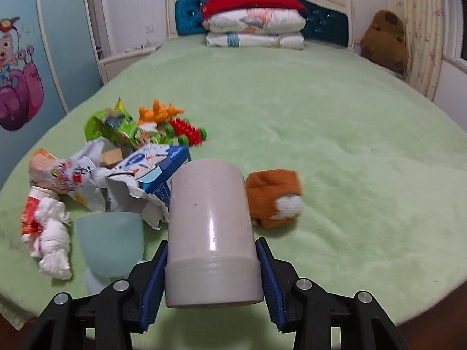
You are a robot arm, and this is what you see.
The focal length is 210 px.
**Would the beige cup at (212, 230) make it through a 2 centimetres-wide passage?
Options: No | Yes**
No

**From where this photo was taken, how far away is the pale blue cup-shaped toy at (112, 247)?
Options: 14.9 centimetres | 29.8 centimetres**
14.9 centimetres

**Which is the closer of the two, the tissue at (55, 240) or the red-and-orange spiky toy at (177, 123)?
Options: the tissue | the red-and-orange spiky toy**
the tissue

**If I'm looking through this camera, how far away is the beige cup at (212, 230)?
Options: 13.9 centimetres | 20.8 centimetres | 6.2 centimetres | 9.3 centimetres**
9.3 centimetres

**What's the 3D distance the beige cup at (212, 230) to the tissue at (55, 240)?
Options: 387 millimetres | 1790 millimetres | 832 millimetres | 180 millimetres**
180 millimetres

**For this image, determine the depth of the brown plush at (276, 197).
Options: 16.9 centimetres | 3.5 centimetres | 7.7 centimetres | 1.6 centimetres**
16.9 centimetres

